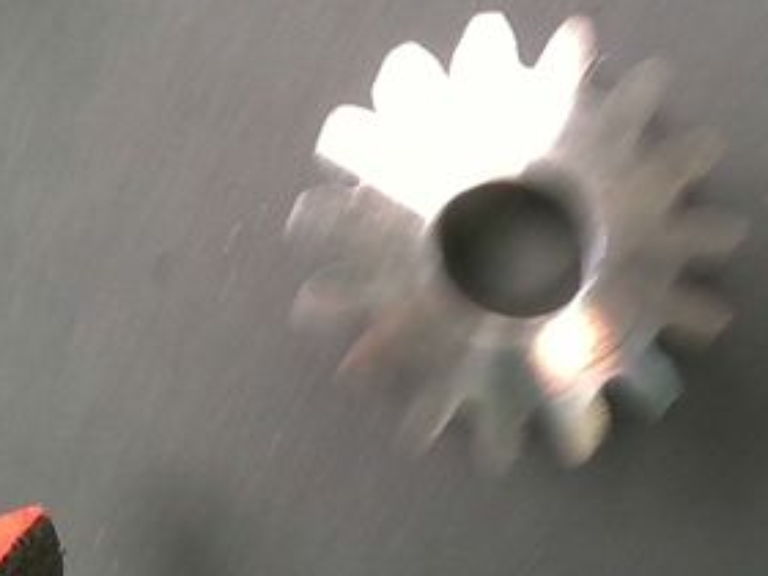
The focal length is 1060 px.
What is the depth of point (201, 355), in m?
0.124
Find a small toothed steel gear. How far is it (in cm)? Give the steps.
Position in the image: (464, 149)
Endpoints: (375, 82), (670, 399)
Span in the image = √((670 - 375)² + (399 - 82)²) = 433 px
Real span ≈ 4.7 cm
Distance = focal length · real span / span in the image = 1060 · 4.7 / 433 = 11.5 cm
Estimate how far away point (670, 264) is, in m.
0.112
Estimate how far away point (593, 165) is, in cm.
11.0
